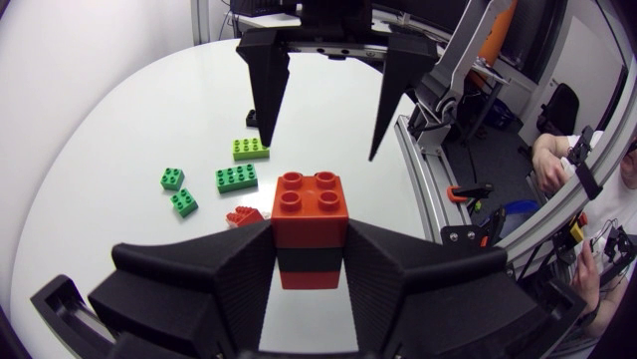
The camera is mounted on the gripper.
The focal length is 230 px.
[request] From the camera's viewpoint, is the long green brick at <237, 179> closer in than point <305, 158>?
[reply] Yep
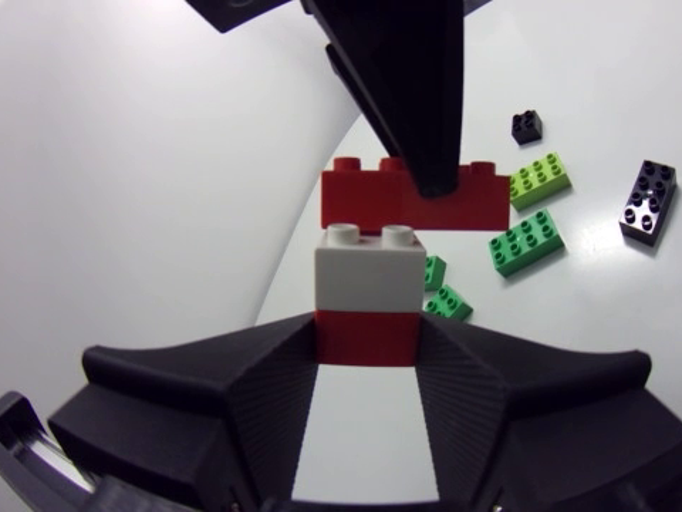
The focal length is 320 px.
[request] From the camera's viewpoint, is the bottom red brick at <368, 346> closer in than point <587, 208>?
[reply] Yep
